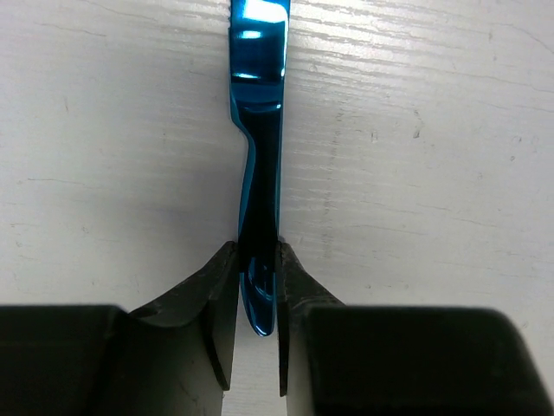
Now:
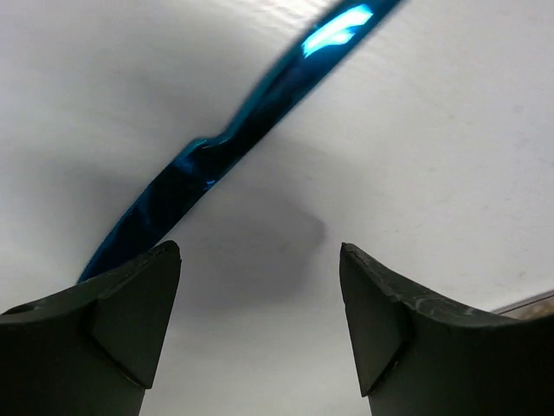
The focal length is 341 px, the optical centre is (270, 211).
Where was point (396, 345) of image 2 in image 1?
on the gripper
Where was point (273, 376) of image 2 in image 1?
out of view
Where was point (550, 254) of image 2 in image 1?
out of view
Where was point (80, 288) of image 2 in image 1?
on the gripper
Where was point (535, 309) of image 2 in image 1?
out of view
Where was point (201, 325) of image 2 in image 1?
out of view
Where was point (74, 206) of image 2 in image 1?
out of view
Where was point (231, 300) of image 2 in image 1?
out of view
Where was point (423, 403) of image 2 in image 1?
on the gripper
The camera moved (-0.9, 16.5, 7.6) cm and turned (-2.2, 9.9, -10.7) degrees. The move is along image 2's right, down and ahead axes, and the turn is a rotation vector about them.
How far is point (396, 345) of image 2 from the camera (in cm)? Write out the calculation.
Same point in image 1: it moves with the camera, so can't triangulate
Depth by eye ≈ 8.0 cm
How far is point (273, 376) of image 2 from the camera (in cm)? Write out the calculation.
Same point in image 1: out of view, so can't triangulate
Depth by eye ≈ 21.3 cm
